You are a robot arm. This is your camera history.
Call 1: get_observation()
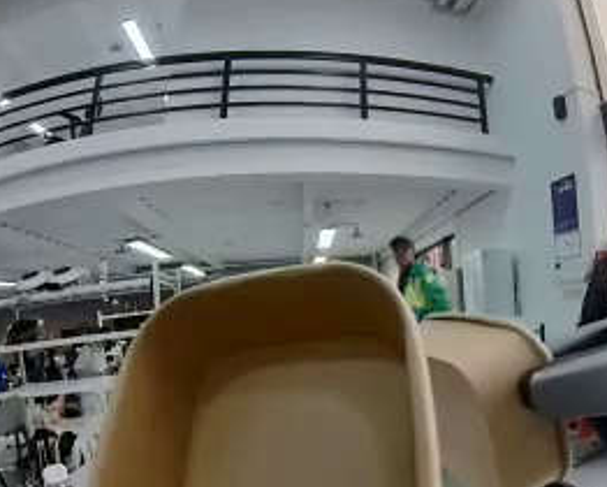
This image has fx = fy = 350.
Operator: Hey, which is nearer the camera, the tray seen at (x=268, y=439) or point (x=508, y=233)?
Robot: the tray seen at (x=268, y=439)
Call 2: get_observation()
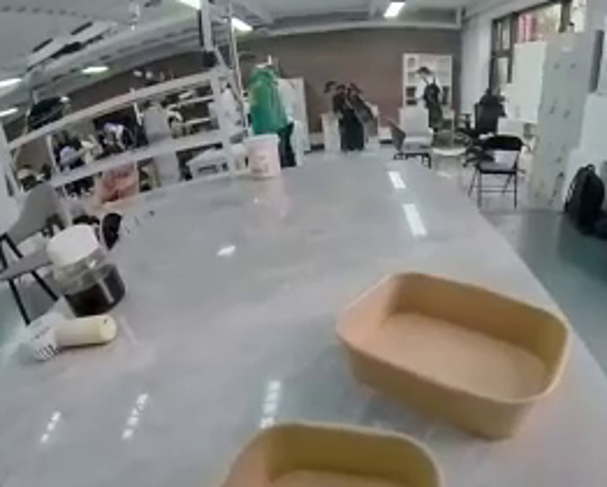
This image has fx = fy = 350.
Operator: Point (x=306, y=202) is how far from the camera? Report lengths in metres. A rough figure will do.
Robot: approx. 0.7 m
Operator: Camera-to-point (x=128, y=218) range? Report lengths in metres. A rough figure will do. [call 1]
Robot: approx. 4.2 m
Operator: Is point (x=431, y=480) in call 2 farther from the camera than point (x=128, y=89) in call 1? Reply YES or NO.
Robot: NO
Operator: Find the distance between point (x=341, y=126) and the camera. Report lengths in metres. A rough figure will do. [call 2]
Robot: approx. 5.5 m
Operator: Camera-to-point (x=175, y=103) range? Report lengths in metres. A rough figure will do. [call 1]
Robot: approx. 3.3 m
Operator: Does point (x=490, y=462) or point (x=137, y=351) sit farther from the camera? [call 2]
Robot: point (x=137, y=351)
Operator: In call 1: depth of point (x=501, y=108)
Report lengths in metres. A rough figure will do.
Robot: approx. 3.2 m
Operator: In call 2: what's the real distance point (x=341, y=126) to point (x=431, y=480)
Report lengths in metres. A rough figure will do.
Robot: approx. 5.7 m
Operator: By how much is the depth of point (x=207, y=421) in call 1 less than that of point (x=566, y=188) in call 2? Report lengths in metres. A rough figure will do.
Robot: 2.5 m
